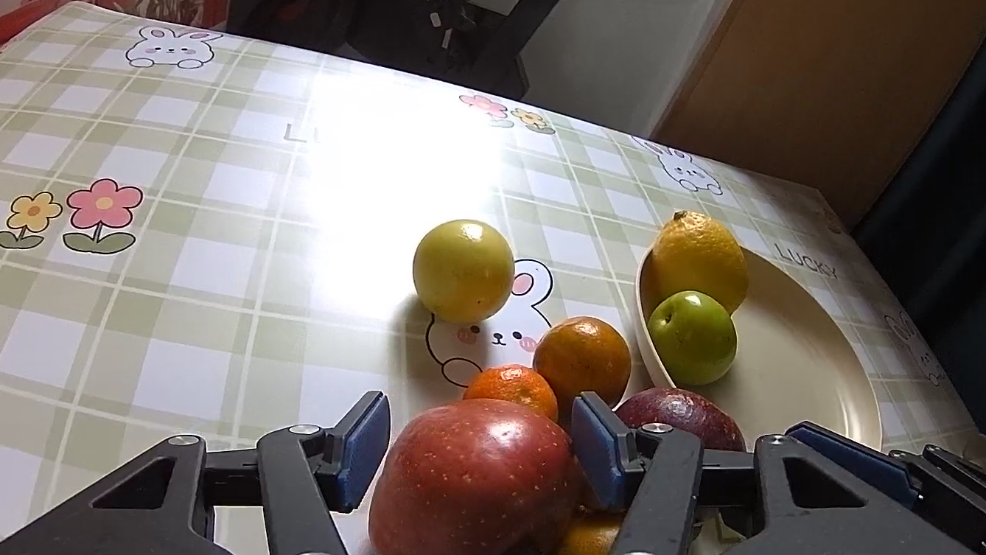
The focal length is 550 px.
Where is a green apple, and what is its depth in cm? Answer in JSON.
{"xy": [690, 327], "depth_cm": 24.8}
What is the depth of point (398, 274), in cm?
26.4
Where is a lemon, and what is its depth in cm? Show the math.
Position in the image: (460, 260)
Edges: (463, 220), (463, 323)
Size in pixels = 323 - 220 = 103 px
Real size ~ 4.5 cm
Depth = focal length * real size / size in pixels = 550 * 4.5 / 103 = 24.0 cm
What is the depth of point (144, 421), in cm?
16.8
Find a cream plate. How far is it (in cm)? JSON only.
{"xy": [796, 370], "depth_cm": 31.2}
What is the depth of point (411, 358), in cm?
23.2
